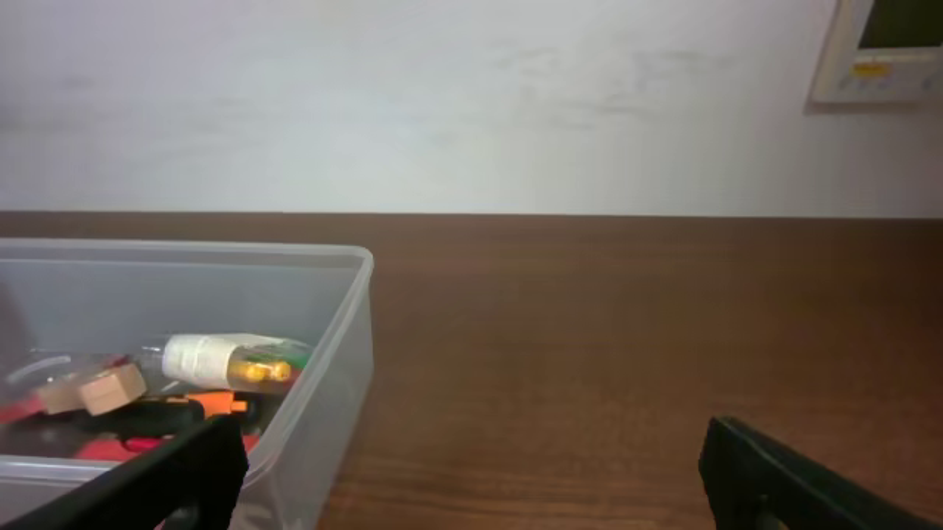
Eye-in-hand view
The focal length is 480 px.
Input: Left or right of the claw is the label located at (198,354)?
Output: Measured against the claw, the label located at (198,354) lies left.
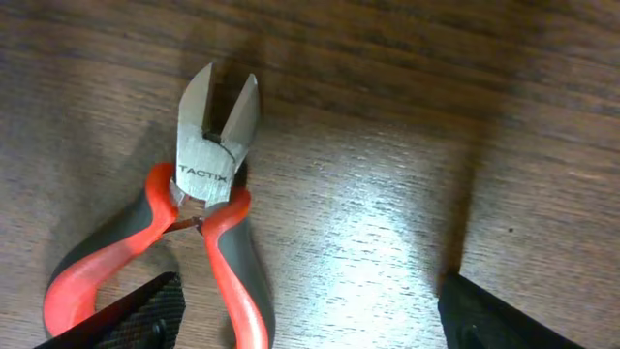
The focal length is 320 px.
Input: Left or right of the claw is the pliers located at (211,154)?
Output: Measured against the claw, the pliers located at (211,154) lies left.
